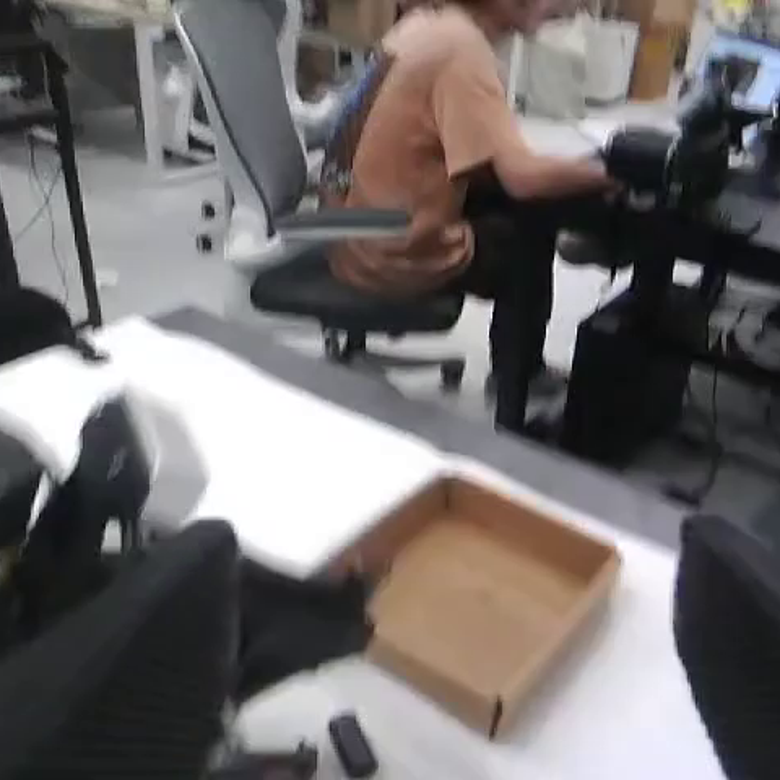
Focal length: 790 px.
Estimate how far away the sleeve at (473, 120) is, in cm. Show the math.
Real size: about 19.9 cm
Opposite edges: (453, 60), (487, 161)
Apparent size = sqrt((487 - 453)^2 + (161 - 60)^2) = 107 px
Distance = focal length * real size / apparent size = 790 * 19.9 / 107 = 146.9 cm
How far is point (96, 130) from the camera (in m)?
4.12
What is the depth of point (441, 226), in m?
1.63
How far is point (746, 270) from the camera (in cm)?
129.4
